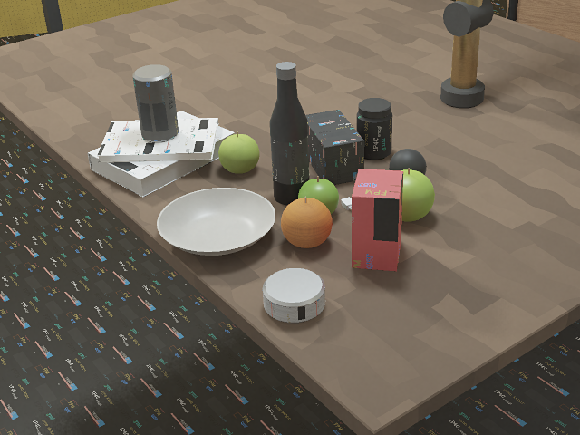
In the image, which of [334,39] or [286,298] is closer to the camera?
[286,298]

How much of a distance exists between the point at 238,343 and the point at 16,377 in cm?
62.2

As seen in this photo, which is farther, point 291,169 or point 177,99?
point 177,99

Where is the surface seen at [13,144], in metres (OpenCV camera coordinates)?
(-1.160, -0.306, 3.563)

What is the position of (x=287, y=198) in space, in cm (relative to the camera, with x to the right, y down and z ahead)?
(-0.4, -3.2, 138.1)

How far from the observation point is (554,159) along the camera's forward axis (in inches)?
58.35

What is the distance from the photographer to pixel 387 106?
1.463 metres

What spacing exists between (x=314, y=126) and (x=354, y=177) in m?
0.113

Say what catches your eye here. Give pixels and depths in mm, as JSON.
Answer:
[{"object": "bowl", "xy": [216, 220], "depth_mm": 1350}, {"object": "box", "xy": [376, 219], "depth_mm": 1182}]

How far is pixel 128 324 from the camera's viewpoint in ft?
8.314

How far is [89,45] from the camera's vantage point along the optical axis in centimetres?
203.6

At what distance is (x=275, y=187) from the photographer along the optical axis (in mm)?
1388

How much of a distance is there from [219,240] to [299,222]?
140 millimetres

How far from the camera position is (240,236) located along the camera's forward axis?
1308mm

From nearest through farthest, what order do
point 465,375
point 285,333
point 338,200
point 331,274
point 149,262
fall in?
point 465,375, point 285,333, point 331,274, point 338,200, point 149,262

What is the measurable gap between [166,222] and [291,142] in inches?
9.06

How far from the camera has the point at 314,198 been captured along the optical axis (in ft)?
4.312

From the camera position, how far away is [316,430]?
215.0 centimetres
